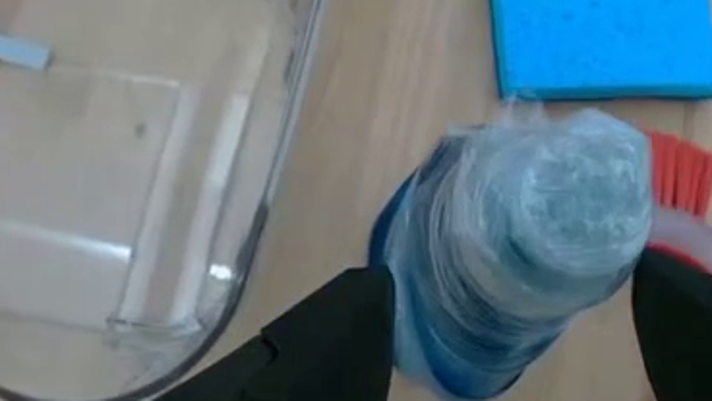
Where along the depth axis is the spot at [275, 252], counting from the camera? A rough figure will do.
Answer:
0.24 m
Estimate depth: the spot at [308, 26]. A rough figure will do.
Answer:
0.26 m
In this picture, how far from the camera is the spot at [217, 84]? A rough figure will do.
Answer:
0.25 m
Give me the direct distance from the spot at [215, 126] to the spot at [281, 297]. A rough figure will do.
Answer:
0.07 m
